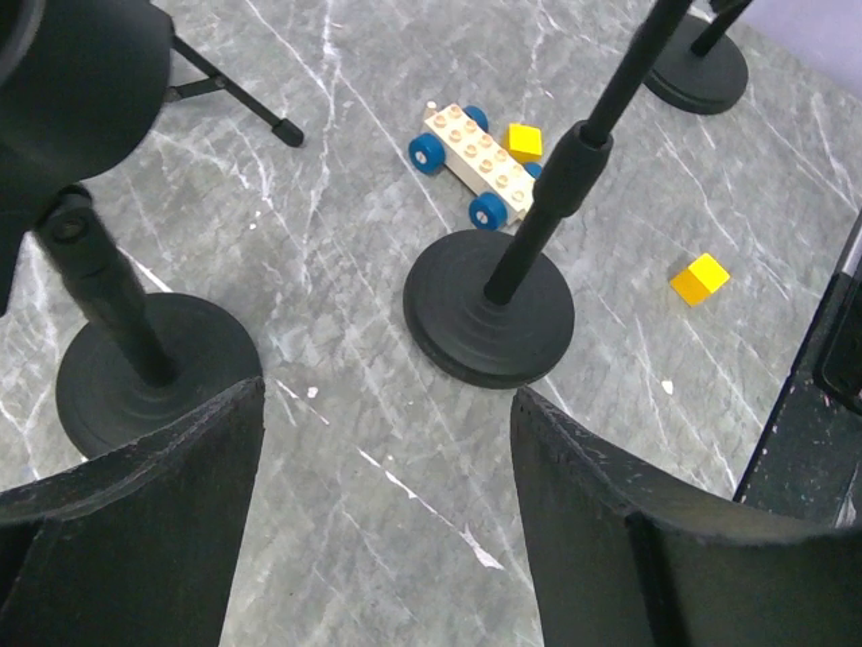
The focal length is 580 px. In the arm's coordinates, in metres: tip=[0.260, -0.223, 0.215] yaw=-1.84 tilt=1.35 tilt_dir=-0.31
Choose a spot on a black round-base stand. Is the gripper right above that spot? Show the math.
Black round-base stand: pixel (497, 347)
Going straight down, the gripper lands at: (333, 513)
Offset right in the picture: about 0.093 m
Offset up in the picture: about 0.099 m
Picture right, in the arm's axes = (cos(yaw), sin(yaw)) = (cos(-1.84), sin(-1.84)) = (-0.266, -0.964)
Picture up, in the arm's axes = (-sin(yaw), cos(yaw)) = (0.964, -0.266)
Move = offset right * picture right + offset up * picture up = 0.093 * (-0.266, -0.964) + 0.099 * (0.964, -0.266) = (0.071, -0.116) m
New position = tip + move = (0.260, -0.223) + (0.071, -0.116) = (0.331, -0.339) m
Distance to move = sqrt(0.071^2 + (-0.116)^2) = 0.136 m
Lined up (within 0.02 m)? 0.136 >= 0.02, so no
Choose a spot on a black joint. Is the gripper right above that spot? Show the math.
Black joint: pixel (577, 165)
Going straight down, the gripper lands at: (333, 513)
Offset right in the picture: about 0.085 m
Offset up in the picture: about 0.124 m
Picture right, in the arm's axes = (cos(yaw), sin(yaw)) = (cos(-1.84), sin(-1.84)) = (-0.266, -0.964)
Picture up, in the arm's axes = (-sin(yaw), cos(yaw)) = (0.964, -0.266)
Move = offset right * picture right + offset up * picture up = 0.085 * (-0.266, -0.964) + 0.124 * (0.964, -0.266) = (0.097, -0.115) m
New position = tip + move = (0.260, -0.223) + (0.097, -0.115) = (0.357, -0.338) m
Distance to move = sqrt(0.097^2 + (-0.115)^2) = 0.150 m
Lined up (within 0.02 m)? 0.150 >= 0.02, so no
